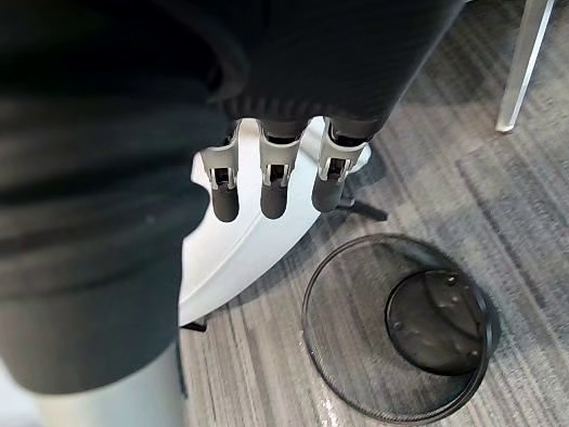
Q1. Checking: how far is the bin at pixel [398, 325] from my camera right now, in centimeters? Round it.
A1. 61

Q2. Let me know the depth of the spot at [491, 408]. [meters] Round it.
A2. 0.51

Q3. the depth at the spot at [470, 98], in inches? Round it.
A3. 24

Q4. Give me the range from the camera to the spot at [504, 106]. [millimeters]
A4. 571

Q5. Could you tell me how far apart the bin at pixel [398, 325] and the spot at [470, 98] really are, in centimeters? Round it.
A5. 42

